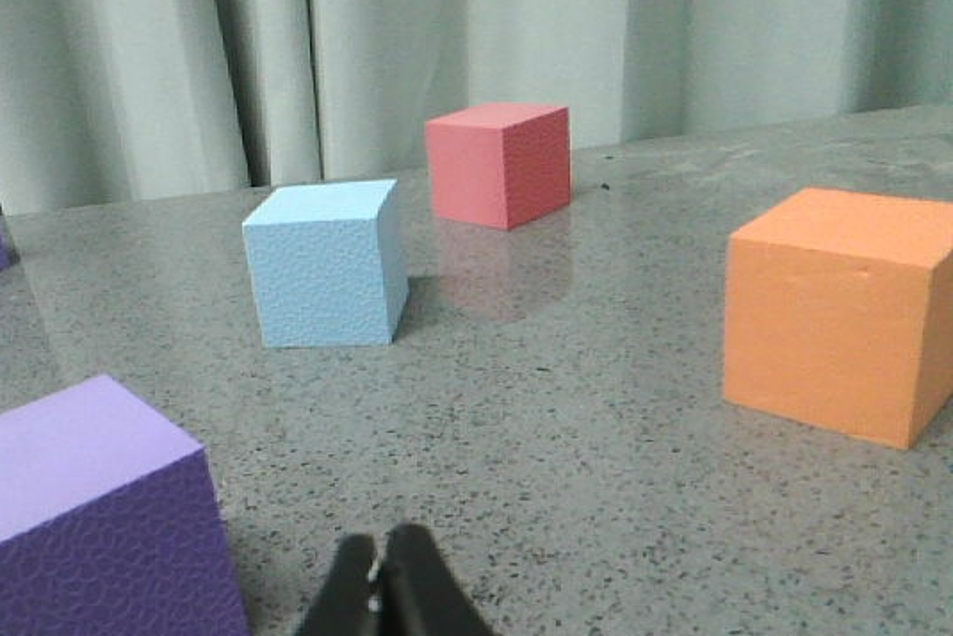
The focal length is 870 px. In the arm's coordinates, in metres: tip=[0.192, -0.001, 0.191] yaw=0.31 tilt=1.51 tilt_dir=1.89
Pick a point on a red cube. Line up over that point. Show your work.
Red cube: pixel (499, 164)
Spot straight below the gripper: below the image
Error right in the image: about 0.059 m
Error up in the image: about 0.407 m
Image right, in the arm's axes = (cos(yaw), sin(yaw)) = (cos(0.31), sin(0.31)) = (0.952, 0.305)
Image up, in the arm's axes = (-sin(yaw), cos(yaw)) = (-0.305, 0.952)
Move = error right * image right + error up * image up = 0.059 * (0.952, 0.305) + 0.407 * (-0.305, 0.952) = (-0.068, 0.405) m
Target = tip + move = (0.192, -0.001) + (-0.068, 0.405) = (0.124, 0.404) m
Length of the move = sqrt((-0.068)^2 + 0.405^2) = 0.411 m
Already lined up (within 0.02 m)? 0.411 >= 0.02, so no
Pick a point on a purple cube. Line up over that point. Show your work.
Purple cube: pixel (72, 554)
Spot straight below the gripper: below the image
Error right in the image: about -0.076 m
Error up in the image: about 0.065 m
Image right, in the arm's axes = (cos(yaw), sin(yaw)) = (cos(0.31), sin(0.31)) = (0.952, 0.305)
Image up, in the arm's axes = (-sin(yaw), cos(yaw)) = (-0.305, 0.952)
Move = error right * image right + error up * image up = -0.076 * (0.952, 0.305) + 0.065 * (-0.305, 0.952) = (-0.092, 0.039) m
Target = tip + move = (0.192, -0.001) + (-0.092, 0.039) = (0.100, 0.038) m
Length of the move = sqrt((-0.092)^2 + 0.039^2) = 0.100 m
Already lined up (within 0.02 m)? 0.100 >= 0.02, so no
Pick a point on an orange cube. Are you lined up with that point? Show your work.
Orange cube: pixel (839, 310)
Spot straight below the gripper: below the image
Error right in the image: about 0.132 m
Error up in the image: about 0.160 m
Image right, in the arm's axes = (cos(yaw), sin(yaw)) = (cos(0.31), sin(0.31)) = (0.952, 0.305)
Image up, in the arm's axes = (-sin(yaw), cos(yaw)) = (-0.305, 0.952)
Move = error right * image right + error up * image up = 0.132 * (0.952, 0.305) + 0.160 * (-0.305, 0.952) = (0.077, 0.193) m
Target = tip + move = (0.192, -0.001) + (0.077, 0.193) = (0.269, 0.192) m
Length of the move = sqrt(0.077^2 + 0.193^2) = 0.208 m
Lined up (within 0.02 m)? 0.208 >= 0.02, so no
